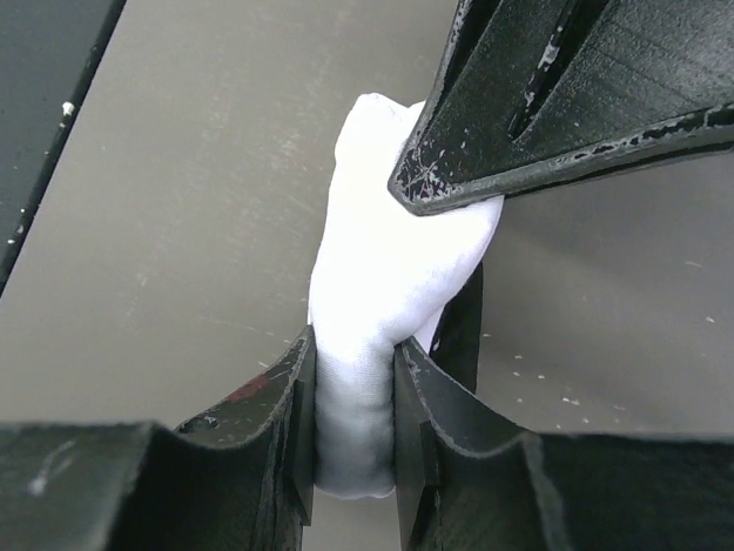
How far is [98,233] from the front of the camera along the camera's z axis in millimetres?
166

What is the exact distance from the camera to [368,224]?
0.121 metres

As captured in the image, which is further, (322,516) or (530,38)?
(322,516)

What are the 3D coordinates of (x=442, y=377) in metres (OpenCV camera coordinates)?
(0.017, 0.023, 0.102)

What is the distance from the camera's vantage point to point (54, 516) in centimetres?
3.0

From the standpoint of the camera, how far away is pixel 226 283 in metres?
0.171

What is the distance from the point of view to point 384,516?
18.4 cm

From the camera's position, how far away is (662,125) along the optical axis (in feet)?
0.256

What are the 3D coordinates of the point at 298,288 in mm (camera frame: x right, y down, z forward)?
(-25, 5, 173)

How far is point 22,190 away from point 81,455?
17.1cm

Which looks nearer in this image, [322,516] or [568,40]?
[568,40]

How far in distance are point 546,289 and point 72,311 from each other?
0.587 feet

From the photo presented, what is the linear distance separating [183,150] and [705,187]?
199mm

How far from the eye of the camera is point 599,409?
0.604ft

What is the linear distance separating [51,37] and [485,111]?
0.152 meters

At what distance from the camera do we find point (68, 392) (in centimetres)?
17.2

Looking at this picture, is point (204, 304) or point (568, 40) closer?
point (568, 40)

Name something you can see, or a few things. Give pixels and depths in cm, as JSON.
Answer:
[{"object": "underwear", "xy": [386, 246], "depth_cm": 11.8}]
